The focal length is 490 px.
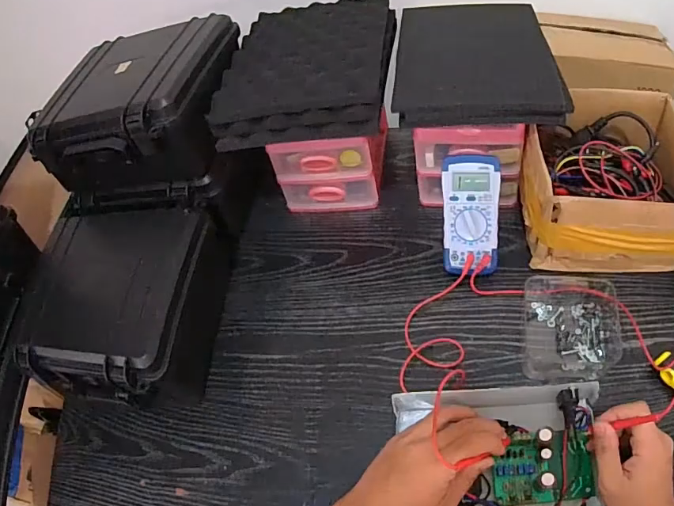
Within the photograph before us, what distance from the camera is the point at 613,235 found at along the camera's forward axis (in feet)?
1.53

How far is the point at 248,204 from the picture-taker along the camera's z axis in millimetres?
701

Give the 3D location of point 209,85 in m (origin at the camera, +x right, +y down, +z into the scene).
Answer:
(-0.170, -0.206, 0.576)

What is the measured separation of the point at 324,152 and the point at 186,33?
0.829ft

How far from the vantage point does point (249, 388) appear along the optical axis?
1.802 feet

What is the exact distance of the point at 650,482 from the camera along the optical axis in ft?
1.05

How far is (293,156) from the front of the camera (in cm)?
62.9

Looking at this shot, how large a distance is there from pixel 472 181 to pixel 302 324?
10.37 inches

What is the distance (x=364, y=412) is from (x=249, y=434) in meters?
0.13

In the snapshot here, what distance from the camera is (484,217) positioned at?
537mm

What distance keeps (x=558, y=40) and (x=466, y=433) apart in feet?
2.70

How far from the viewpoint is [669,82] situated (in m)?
0.75

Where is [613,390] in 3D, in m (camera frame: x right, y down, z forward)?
(0.295, 0.152, 0.451)

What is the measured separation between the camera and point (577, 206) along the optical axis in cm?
44.8

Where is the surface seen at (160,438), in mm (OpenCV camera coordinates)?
(-225, 213, 531)

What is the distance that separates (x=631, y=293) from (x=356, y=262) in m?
0.35

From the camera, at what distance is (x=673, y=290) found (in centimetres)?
48.9
